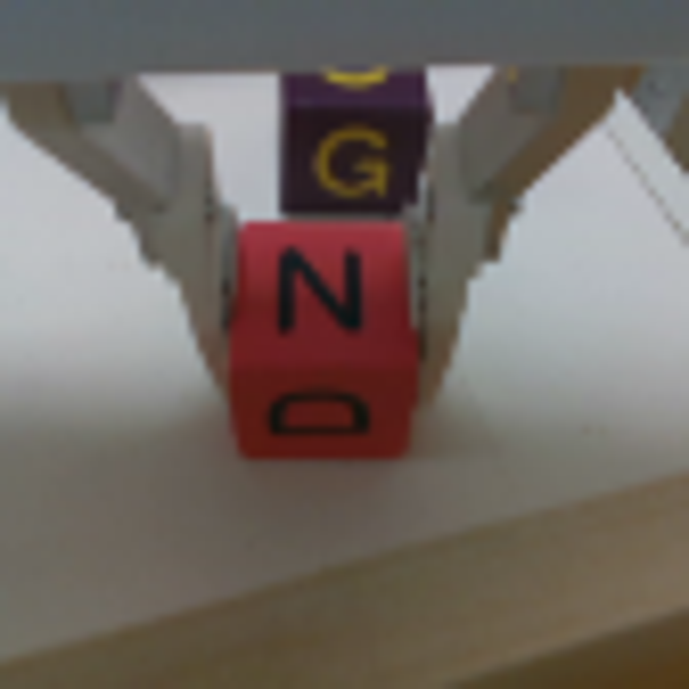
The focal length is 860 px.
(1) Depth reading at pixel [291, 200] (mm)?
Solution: Relative to the camera, pixel [291, 200] sits at a depth of 215 mm.
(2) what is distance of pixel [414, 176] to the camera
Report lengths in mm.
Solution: Looking through the camera, pixel [414, 176] is about 206 mm away.
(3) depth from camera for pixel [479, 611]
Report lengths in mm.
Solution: Seen from the camera, pixel [479, 611] lies at a depth of 125 mm.
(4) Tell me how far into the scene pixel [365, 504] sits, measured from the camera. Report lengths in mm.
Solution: In this image, the depth of pixel [365, 504] is roughly 178 mm.
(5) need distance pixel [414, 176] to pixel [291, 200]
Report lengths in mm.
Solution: The actual distance between pixel [414, 176] and pixel [291, 200] is close to 31 mm.
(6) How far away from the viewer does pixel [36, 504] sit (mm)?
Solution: The depth of pixel [36, 504] is 173 mm.
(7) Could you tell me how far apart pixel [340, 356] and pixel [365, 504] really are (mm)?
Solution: The actual distance between pixel [340, 356] and pixel [365, 504] is close to 31 mm.
